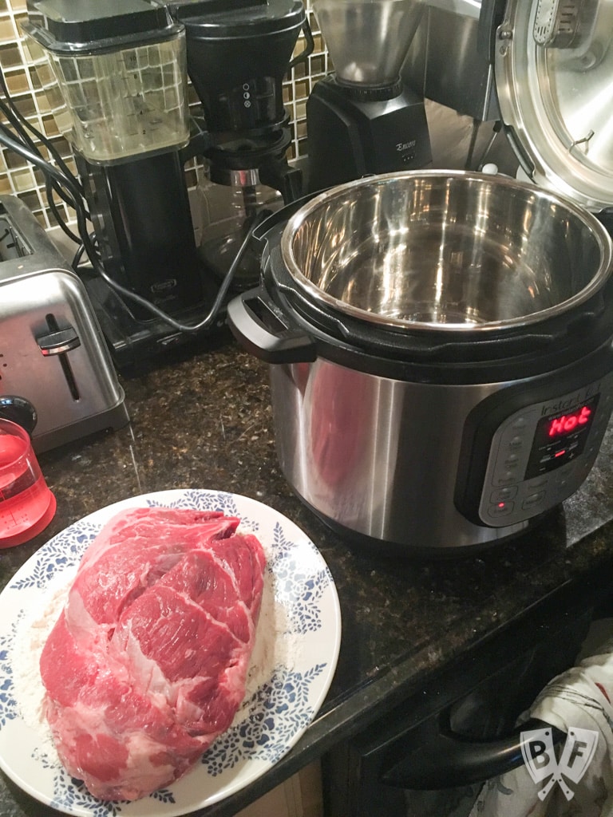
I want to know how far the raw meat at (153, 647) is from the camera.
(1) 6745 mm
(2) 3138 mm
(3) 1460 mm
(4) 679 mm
4
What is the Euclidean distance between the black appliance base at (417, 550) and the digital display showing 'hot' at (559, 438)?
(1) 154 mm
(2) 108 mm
1
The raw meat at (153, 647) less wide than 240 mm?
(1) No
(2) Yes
2
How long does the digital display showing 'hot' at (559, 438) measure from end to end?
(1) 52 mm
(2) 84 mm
2
